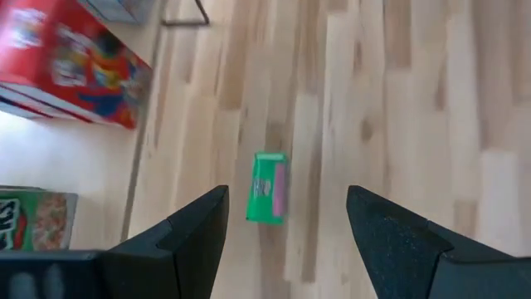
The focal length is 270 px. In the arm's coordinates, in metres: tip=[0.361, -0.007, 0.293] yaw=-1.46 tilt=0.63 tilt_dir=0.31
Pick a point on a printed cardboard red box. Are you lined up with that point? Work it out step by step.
Printed cardboard red box: at (72, 71)
Going straight down, the gripper lands at: (304, 218)
Offset right in the image ≈ -0.168 m
Offset up in the image ≈ 0.103 m
Image right, in the arm's axes = (cos(yaw), sin(yaw)) = (cos(-1.46), sin(-1.46)) = (0.111, -0.994)
Image up, in the arm's axes = (-sin(yaw), cos(yaw)) = (0.994, 0.111)
Move = offset right · image right + offset up · image up = -0.168 · (0.111, -0.994) + 0.103 · (0.994, 0.111) = (0.084, 0.178) m
Goal = tip + move = (0.361, -0.007) + (0.084, 0.178) = (0.445, 0.171) m
Distance to move = √(0.084² + 0.178²) = 0.197 m
Lined up (within 0.02 m)? 0.197 ≥ 0.02, so no
